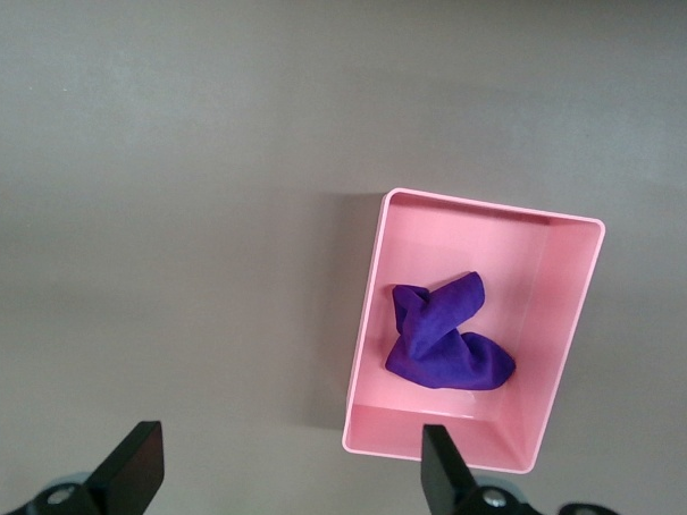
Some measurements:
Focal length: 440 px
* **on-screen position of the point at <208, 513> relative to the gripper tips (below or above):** below
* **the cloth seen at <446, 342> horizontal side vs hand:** right
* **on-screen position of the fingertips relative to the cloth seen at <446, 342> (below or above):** below
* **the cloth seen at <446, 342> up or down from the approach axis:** down
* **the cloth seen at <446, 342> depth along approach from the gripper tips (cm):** 39.3
